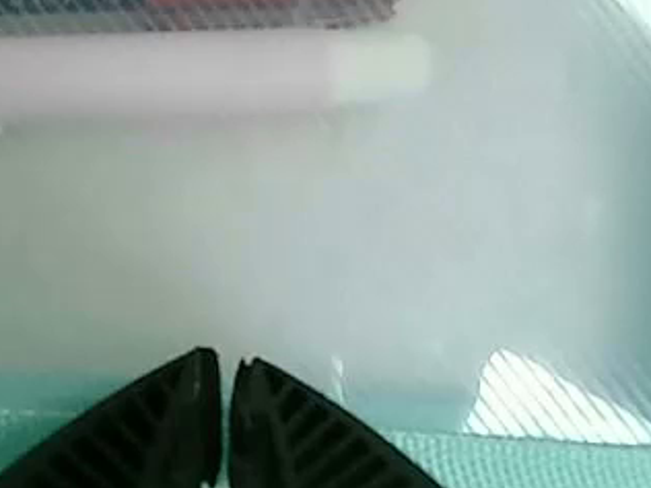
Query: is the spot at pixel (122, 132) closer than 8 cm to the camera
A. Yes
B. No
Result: B
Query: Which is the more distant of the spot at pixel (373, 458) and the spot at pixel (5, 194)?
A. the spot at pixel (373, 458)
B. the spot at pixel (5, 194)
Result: B
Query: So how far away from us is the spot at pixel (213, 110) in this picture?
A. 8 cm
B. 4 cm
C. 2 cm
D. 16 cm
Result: D
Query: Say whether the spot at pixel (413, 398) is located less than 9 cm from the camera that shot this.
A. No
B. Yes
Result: A
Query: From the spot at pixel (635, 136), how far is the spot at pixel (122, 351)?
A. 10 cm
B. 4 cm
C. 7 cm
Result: A
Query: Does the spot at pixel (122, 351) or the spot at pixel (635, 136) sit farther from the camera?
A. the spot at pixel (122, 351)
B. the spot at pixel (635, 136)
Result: B
